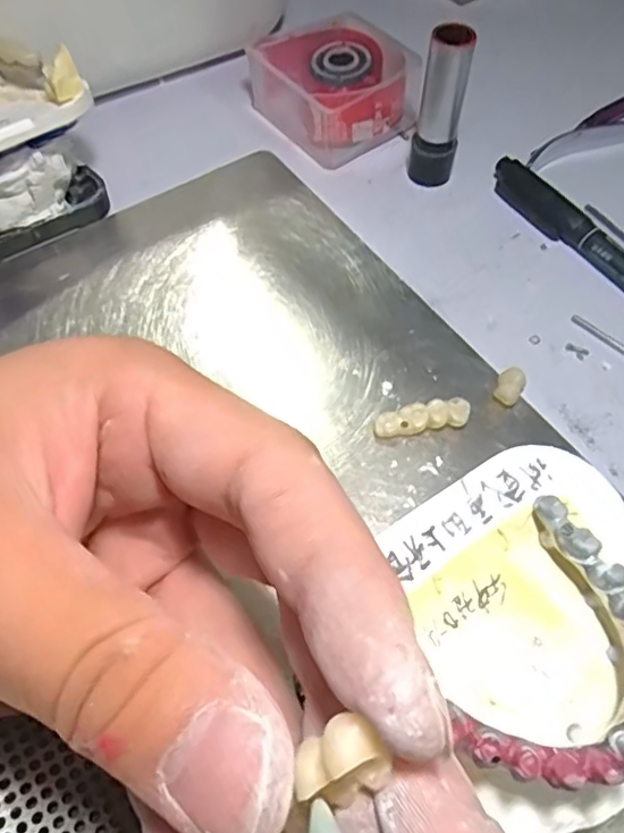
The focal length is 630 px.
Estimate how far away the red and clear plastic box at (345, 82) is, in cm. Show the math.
Edge pixels: (251, 89), (421, 89)
True size ≈ 7.6 cm
Size in the image = 421 − 251 = 170 px
Depth = focal length × true size ÷ size in the image = 630 × 7.6 ÷ 170 = 28.2 cm
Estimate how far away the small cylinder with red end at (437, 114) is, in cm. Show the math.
Edge pixels: (458, 22), (426, 187)
True size ≈ 6.6 cm
Size in the image = √((458 − 426)² + (187 − 22)²) = 168 px
Depth = focal length × true size ÷ size in the image = 630 × 6.6 ÷ 168 = 24.8 cm
